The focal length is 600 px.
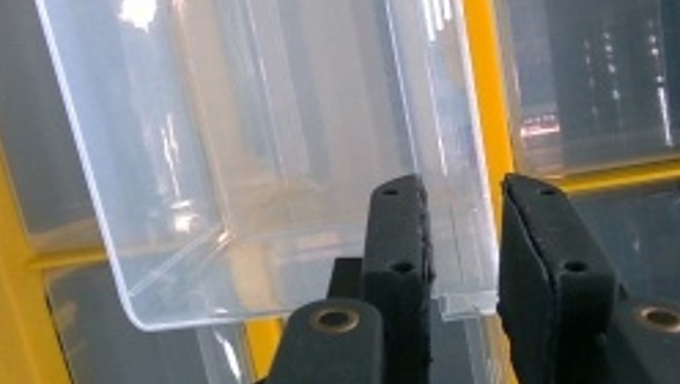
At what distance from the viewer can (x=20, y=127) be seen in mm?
238

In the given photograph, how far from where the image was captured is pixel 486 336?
210 mm

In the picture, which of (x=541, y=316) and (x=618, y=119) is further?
(x=618, y=119)

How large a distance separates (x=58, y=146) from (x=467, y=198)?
17.6cm

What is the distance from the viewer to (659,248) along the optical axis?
0.201 meters

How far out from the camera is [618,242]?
204mm

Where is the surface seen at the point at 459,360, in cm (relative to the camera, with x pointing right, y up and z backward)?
(4.5, -6.3, -21.9)

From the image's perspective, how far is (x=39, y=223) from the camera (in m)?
0.243

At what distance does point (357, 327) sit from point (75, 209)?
199mm

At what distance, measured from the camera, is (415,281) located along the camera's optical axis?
77 millimetres

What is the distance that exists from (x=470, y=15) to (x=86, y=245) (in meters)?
0.167

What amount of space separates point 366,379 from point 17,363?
8.84 inches

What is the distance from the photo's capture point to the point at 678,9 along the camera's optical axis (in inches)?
7.28

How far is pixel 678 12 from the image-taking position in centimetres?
18.5

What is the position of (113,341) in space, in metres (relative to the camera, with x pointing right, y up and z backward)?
(-0.089, -0.060, -0.250)

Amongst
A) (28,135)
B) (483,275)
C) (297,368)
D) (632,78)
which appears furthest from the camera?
(28,135)

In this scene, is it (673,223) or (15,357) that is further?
(15,357)

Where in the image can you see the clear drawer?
(245, 108)
